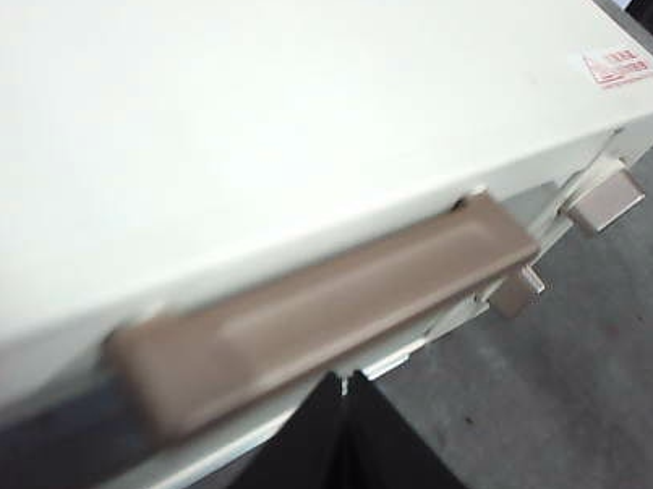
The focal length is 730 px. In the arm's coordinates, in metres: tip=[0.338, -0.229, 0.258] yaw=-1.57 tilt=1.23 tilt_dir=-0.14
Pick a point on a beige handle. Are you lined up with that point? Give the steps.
Beige handle: at (195, 366)
Where the gripper would land if it went straight down: (304, 465)
Error right in the picture ≈ -0.022 m
Error up in the picture ≈ 0.025 m
Picture right, in the arm's axes = (cos(yaw), sin(yaw)) = (cos(-1.57), sin(-1.57)) = (0.001, -1.000)
Picture up, in the arm's axes = (-sin(yaw), cos(yaw)) = (1.000, 0.001)
Move = error right * picture right + error up * picture up = -0.022 * (0.001, -1.000) + 0.025 * (1.000, 0.001) = (0.025, 0.022) m
Target = tip + move = (0.338, -0.229) + (0.025, 0.022) = (0.363, -0.207) m
Distance to move = sqrt(0.025^2 + 0.022^2) = 0.033 m
Lined up (within 0.02 m)? 0.033 >= 0.02, so no
